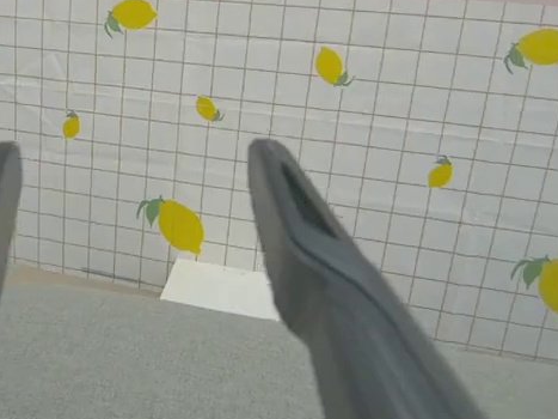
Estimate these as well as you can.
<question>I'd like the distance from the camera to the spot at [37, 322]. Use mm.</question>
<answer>460 mm</answer>
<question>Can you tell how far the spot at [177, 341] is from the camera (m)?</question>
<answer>0.46 m</answer>
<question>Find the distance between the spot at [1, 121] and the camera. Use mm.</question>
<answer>950 mm</answer>
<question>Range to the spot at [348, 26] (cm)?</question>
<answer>89 cm</answer>
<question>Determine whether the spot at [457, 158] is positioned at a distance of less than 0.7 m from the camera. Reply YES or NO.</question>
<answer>NO</answer>
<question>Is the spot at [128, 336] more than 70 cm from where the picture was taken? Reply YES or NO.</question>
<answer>NO</answer>
